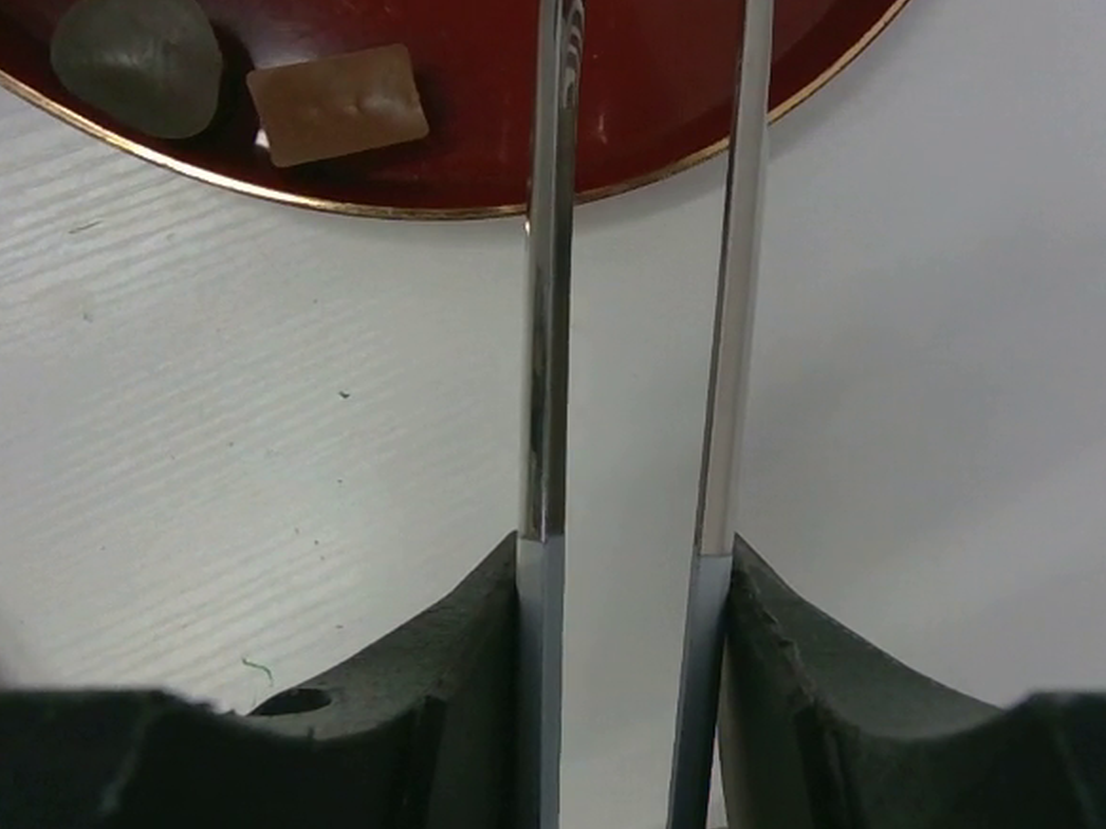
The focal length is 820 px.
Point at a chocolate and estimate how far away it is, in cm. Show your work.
Position in the image: (336, 103)
Edges: (262, 120), (416, 89)
Apparent size = √((416 − 262)² + (120 − 89)²) = 157 px
Physical size ≈ 3.5 cm
Distance = focal length × physical size / apparent size = 820 × 3.5 / 157 = 18.3 cm
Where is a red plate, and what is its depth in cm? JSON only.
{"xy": [661, 36], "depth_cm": 21.0}
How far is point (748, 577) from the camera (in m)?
0.114
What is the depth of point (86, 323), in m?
0.203
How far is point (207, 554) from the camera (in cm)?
21.9
